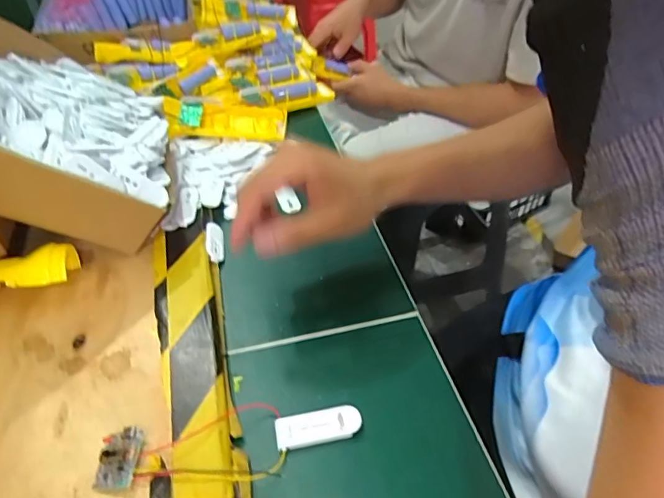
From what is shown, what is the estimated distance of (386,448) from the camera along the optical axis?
1.065 feet

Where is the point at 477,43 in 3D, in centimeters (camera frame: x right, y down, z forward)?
(25.2, -35.6, 84.1)

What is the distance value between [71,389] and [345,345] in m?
0.20

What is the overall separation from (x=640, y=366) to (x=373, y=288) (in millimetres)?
313

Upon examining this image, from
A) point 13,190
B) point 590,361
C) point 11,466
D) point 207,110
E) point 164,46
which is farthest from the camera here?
point 164,46

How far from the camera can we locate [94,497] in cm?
29.0

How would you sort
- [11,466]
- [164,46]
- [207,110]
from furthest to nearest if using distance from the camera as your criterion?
1. [164,46]
2. [207,110]
3. [11,466]

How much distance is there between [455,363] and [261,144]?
0.32 meters

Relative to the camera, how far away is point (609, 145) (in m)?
0.10

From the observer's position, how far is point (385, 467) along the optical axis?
31.6cm

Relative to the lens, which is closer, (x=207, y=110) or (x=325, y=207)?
(x=325, y=207)

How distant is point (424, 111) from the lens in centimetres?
87.8

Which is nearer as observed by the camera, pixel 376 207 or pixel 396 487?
pixel 396 487

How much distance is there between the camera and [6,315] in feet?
1.26

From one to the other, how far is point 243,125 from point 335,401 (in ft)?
1.18

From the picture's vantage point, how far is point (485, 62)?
0.85 meters

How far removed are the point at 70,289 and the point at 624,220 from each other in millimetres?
412

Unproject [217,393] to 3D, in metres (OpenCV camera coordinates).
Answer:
(-0.079, 0.100, 0.335)

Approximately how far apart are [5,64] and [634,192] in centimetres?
51.0

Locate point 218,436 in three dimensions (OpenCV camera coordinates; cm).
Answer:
(-7.3, 12.1, 31.5)

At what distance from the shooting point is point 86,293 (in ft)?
1.33

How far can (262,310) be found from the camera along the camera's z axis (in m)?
0.41

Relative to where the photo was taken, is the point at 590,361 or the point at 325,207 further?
the point at 590,361
